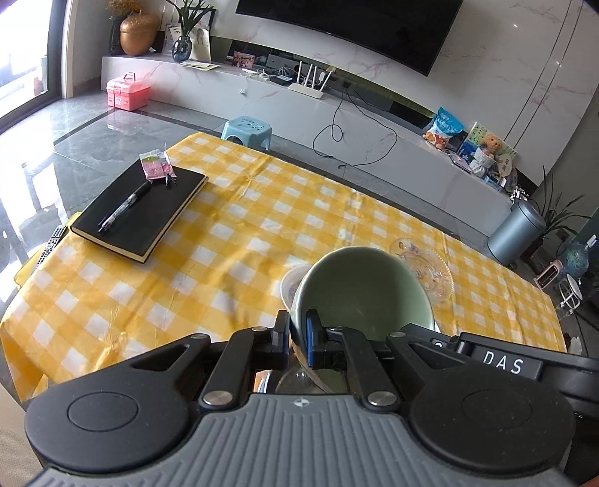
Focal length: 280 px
- point (286, 277)-point (326, 210) closer to camera: point (286, 277)
- camera depth of point (211, 65) (inches): 55.7
- straight-line distance point (211, 65) to point (286, 277) (inches): 65.9
- camera depth of point (79, 205) (inches): 33.7
